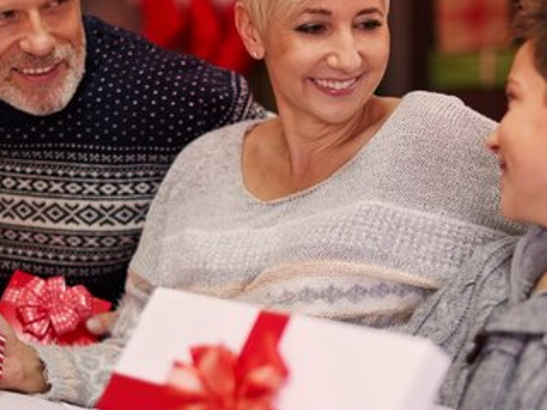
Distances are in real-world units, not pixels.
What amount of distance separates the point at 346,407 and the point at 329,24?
78 cm

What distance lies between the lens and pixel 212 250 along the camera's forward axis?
1991 millimetres

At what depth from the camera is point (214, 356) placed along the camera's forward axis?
1321mm

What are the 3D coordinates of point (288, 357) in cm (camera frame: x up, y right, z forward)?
(-15, 1, 131)

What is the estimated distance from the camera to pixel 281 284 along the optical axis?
1.89 meters

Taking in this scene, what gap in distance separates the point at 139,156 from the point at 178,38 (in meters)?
3.29

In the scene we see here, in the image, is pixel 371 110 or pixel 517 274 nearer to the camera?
pixel 517 274

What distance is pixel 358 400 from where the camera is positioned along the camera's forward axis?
1.24 metres

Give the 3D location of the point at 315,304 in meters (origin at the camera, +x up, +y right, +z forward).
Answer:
(-0.14, 0.06, 1.87)

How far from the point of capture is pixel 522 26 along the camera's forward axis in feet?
5.16

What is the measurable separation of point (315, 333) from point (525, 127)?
37 centimetres

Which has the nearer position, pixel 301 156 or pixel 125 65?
pixel 301 156

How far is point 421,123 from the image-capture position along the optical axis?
1.91 meters

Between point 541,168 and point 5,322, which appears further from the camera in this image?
point 5,322

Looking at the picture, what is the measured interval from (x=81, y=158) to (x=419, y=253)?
731 millimetres

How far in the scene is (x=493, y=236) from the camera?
1831 millimetres

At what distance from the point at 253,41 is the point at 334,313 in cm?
44

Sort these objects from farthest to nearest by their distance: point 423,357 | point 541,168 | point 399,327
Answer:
point 399,327 → point 541,168 → point 423,357

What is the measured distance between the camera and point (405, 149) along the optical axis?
1894 millimetres

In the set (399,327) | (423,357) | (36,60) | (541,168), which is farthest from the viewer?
(36,60)

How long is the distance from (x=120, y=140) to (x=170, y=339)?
0.92 metres

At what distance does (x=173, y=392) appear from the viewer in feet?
4.35

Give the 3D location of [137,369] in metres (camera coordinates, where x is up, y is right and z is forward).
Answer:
(-0.18, -0.15, 1.43)
